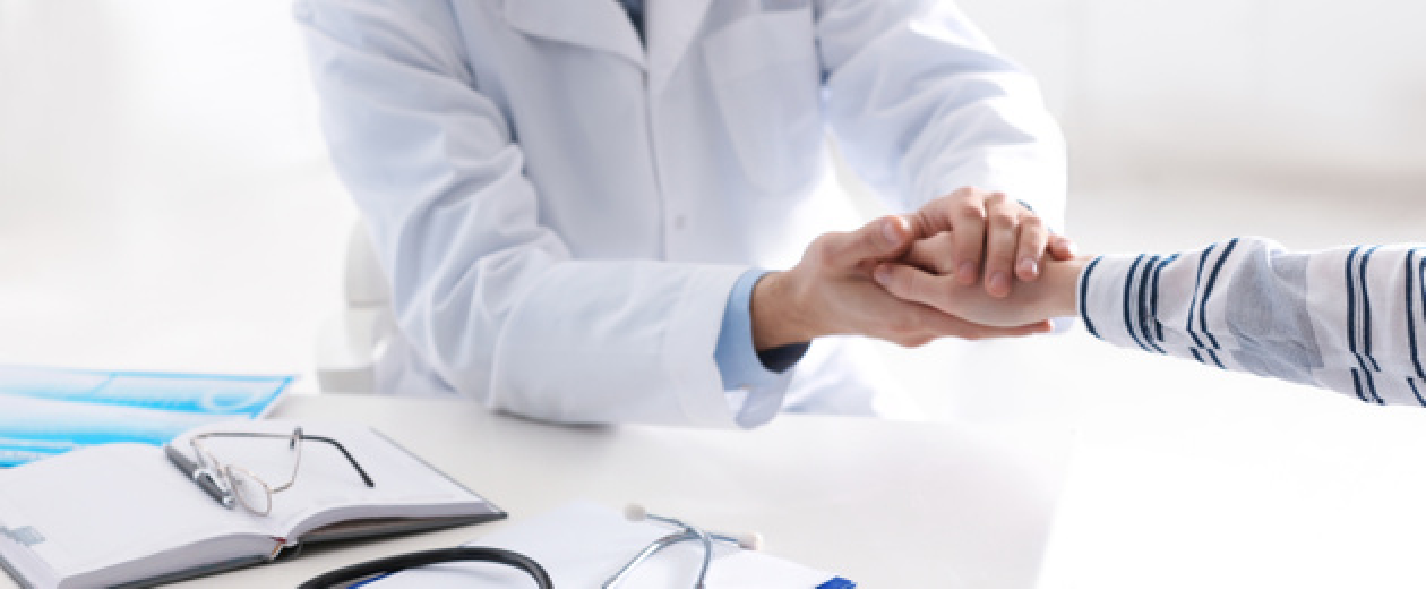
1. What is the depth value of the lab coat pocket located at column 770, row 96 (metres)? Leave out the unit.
1.88
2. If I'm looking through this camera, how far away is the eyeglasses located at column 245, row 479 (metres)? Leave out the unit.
1.39
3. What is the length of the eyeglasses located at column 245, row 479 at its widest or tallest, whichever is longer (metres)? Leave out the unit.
0.12
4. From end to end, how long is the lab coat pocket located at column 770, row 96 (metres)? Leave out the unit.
0.16
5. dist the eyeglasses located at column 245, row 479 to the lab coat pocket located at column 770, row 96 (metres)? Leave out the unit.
0.68
